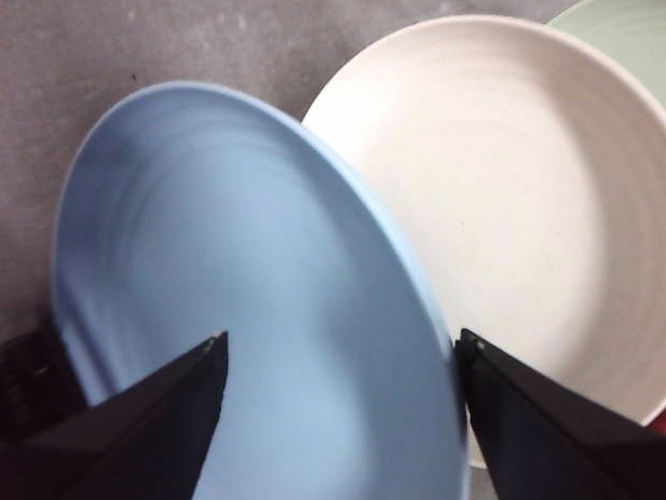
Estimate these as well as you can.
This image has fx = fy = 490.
**Tell me the distance between the point at (46, 451) and the point at (527, 442). Answer in cm. A rough figure will do. Write numbers in words.**
Eight centimetres

**From this vantage point, how far off is the point at (26, 172) in cm? A rough figure will do. Write numbers in words.**
Twenty-nine centimetres

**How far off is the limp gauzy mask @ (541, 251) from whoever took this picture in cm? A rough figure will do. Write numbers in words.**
Limp gauzy mask not visible

**Is there a sage-green plate in this image?**
Yes

**Locate a blue plate with one point.**
(261, 313)

